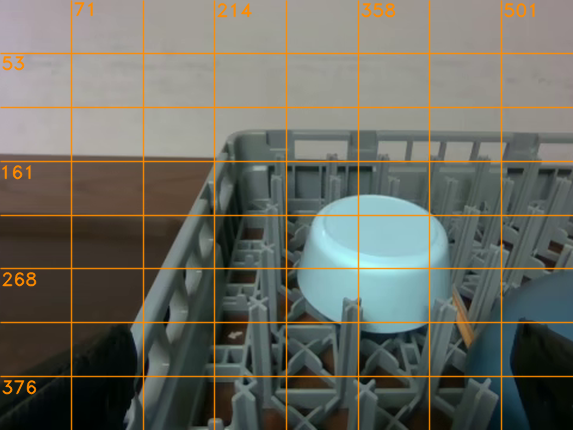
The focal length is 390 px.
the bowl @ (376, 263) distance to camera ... 23.9 cm
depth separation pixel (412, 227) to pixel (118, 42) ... 28.2 cm
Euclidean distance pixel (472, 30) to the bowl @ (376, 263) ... 43.0 cm
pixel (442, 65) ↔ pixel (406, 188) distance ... 20.8 cm
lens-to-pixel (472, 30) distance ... 50.1 cm
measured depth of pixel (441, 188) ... 44.3 cm
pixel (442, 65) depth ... 52.6 cm
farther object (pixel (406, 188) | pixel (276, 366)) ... pixel (406, 188)
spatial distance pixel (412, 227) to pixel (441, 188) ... 20.1 cm
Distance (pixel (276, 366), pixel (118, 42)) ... 49.8 cm
